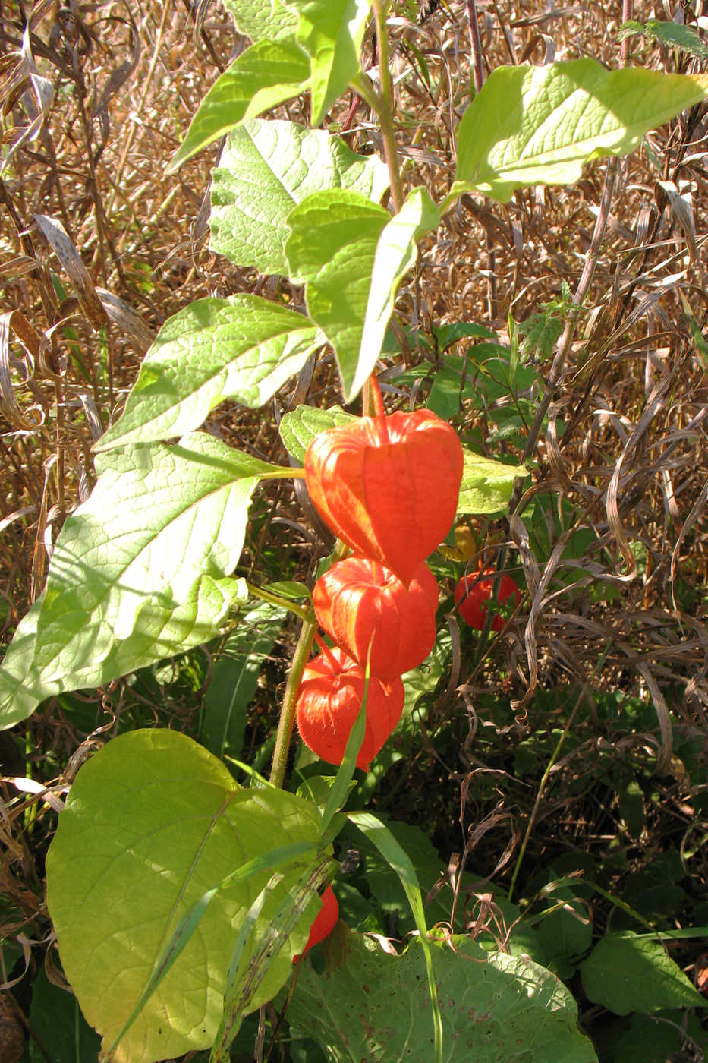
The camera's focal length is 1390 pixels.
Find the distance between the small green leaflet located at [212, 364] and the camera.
About 43.1 cm from the camera.
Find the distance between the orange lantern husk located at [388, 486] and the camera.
About 40.9 cm from the camera.
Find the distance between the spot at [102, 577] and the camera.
About 44.6 cm from the camera.
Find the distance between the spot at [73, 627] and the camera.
About 44.5 cm from the camera.
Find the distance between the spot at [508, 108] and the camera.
About 42.5 cm from the camera.
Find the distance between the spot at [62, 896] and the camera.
About 50.4 cm from the camera.
